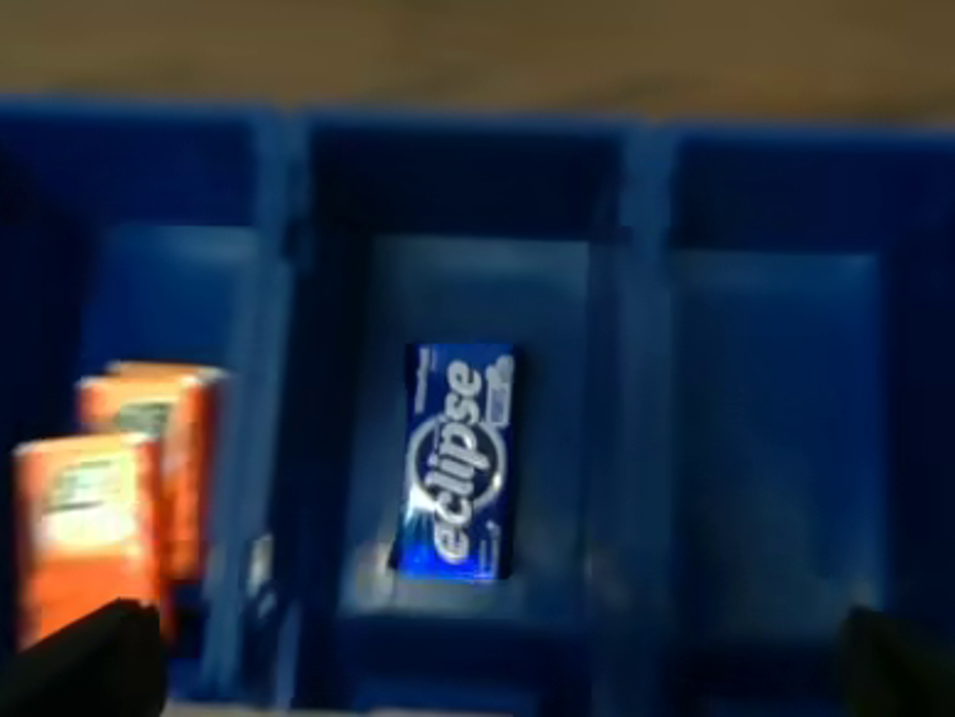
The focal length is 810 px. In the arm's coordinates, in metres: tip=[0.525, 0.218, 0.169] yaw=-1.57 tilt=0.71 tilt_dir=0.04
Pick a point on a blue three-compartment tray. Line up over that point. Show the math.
Blue three-compartment tray: pixel (750, 283)
Going straight down, the gripper lands at: (526, 561)
Error right in the picture ~ 0.078 m
Error up in the picture ~ 0.099 m
Picture right, in the arm's axes = (cos(yaw), sin(yaw)) = (cos(-1.57), sin(-1.57)) = (0.001, -1.000)
Picture up, in the arm's axes = (-sin(yaw), cos(yaw)) = (1.000, 0.001)
Move = error right * picture right + error up * picture up = 0.078 * (0.001, -1.000) + 0.099 * (1.000, 0.001) = (0.099, -0.078) m
Target = tip + move = (0.525, 0.218) + (0.099, -0.078) = (0.624, 0.140) m
Distance to move = sqrt(0.099**2 + (-0.078)**2) = 0.126 m
Lined up already (within 0.02 m)? 0.126 >= 0.02, so no
